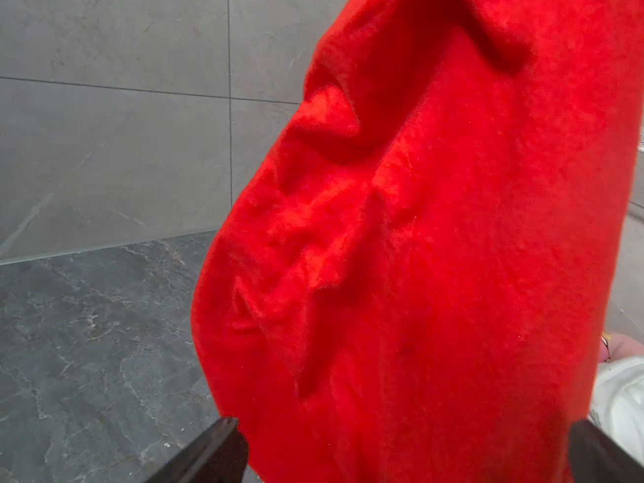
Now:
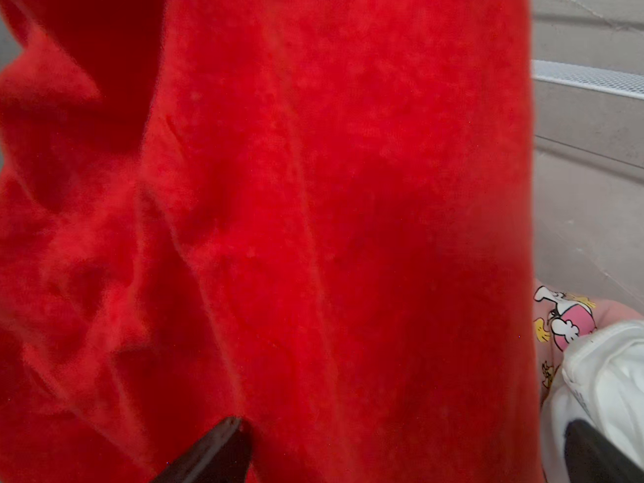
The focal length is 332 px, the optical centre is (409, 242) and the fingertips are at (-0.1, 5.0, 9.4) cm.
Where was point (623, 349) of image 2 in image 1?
[637, 380]
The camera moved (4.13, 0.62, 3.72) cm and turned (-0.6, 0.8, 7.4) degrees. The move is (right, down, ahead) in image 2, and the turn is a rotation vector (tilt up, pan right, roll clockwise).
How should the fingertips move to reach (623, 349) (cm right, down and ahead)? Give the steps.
Same point in image 1: (637, 380)
Lens distortion: small, but non-square pixels can throw off triangulation
Estimated depth ~ 23.5 cm
Right of the camera ~ 15.3 cm
Down from the camera ~ 7.1 cm
From the fingertips = (right, down, depth) - fingertips = (15.3, 7.1, 23.5) - (-0.1, 5.0, 9.4) = (15.4, 2.1, 14.1) cm
If I closed now, would that point be between the fingertips? no
